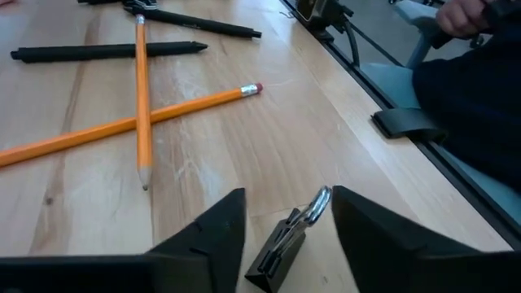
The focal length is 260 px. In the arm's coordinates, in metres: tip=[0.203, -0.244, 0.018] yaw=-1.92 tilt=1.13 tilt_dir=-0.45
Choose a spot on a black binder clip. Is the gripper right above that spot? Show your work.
Black binder clip: at (286, 243)
Going straight down, the gripper lands at: (270, 228)
Error right in the picture ≈ 0.004 m
Error up in the picture ≈ -0.012 m
Picture right, in the arm's axes = (cos(yaw), sin(yaw)) = (cos(-1.92), sin(-1.92)) = (-0.342, -0.940)
Picture up, in the arm's axes = (-sin(yaw), cos(yaw)) = (0.940, -0.342)
Move = error right × picture right + error up × picture up = 0.004 × (-0.342, -0.940) + (-0.012) × (0.940, -0.342) = (-0.013, 0.000) m
Target = tip + move = (0.203, -0.244) + (-0.013, 0.000) = (0.190, -0.244) m
Distance to move = √((-0.013)² + 0.000²) = 0.013 m
Lined up (within 0.02 m)? 0.013 < 0.02, so yes
